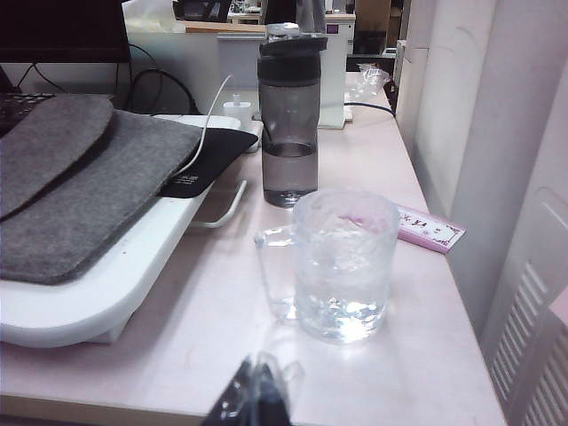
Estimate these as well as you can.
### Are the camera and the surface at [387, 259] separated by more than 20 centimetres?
yep

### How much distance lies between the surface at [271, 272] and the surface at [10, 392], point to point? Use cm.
21.8

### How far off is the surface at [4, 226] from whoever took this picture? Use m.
0.332

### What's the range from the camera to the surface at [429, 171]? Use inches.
25.0

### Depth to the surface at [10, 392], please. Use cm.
28.0

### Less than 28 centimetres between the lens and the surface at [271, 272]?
nope

